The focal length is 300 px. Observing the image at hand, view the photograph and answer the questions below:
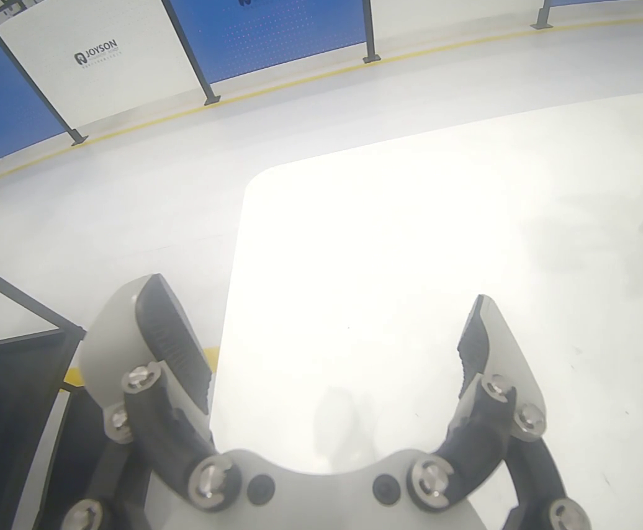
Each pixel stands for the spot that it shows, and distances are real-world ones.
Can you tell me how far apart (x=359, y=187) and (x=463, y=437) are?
0.365m

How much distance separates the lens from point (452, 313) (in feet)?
0.855

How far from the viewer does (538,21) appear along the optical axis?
2.379 metres

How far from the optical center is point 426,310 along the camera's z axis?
269 millimetres

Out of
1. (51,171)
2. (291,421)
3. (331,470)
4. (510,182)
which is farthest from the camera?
(51,171)

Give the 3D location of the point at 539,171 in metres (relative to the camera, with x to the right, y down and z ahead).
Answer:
(0.261, -0.112, 0.345)

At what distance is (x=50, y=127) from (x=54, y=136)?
11.7cm

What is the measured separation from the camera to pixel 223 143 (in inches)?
89.54

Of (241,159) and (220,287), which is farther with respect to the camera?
(241,159)

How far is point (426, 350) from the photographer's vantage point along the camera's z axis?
0.806 feet

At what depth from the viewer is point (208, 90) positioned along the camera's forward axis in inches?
108.98

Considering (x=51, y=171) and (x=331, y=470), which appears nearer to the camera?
(x=331, y=470)

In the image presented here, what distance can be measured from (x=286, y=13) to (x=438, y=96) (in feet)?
4.633

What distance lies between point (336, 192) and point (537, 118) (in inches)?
11.97

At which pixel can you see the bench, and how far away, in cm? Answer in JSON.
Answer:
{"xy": [380, 235], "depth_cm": 34.2}

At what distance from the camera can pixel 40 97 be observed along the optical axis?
2.658 m

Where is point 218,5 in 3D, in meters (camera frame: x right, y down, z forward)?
(-0.795, -1.989, 2.303)

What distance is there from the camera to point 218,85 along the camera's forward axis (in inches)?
108.76
